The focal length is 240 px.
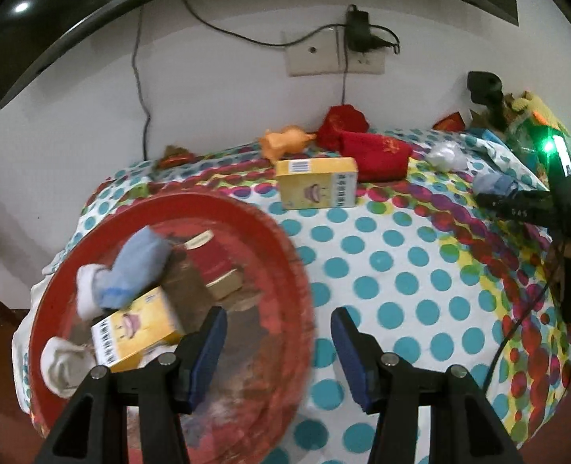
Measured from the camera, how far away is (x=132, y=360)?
0.497ft

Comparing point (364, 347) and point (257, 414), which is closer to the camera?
point (364, 347)

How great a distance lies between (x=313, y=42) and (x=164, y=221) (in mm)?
357

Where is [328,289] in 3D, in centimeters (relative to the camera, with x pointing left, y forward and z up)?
(-3.9, 21.1, -5.1)

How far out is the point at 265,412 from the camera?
142 mm

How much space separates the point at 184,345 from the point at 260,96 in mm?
398

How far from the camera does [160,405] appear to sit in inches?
1.92

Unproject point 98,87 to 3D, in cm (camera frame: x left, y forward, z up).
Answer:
(33.2, 28.2, 27.0)

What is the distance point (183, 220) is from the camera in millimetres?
296

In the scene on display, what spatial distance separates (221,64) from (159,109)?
0.135m

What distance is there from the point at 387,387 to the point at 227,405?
140 mm

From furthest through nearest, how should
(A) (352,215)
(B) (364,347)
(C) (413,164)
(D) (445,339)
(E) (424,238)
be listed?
(C) (413,164)
(A) (352,215)
(E) (424,238)
(D) (445,339)
(B) (364,347)

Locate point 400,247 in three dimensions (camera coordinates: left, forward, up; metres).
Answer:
(-0.119, 0.232, -0.015)

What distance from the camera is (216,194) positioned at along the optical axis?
0.864ft

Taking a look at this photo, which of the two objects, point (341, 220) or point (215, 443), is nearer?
point (215, 443)

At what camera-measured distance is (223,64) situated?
0.317m

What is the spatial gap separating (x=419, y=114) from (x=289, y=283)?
44.4 cm

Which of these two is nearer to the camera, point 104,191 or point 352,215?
point 352,215

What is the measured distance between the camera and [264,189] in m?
0.324

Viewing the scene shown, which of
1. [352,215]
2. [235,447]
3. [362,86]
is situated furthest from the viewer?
[362,86]

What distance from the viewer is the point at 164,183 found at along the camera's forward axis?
37.2cm

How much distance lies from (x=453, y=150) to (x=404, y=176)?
0.106 m

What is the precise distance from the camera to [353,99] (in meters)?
0.384
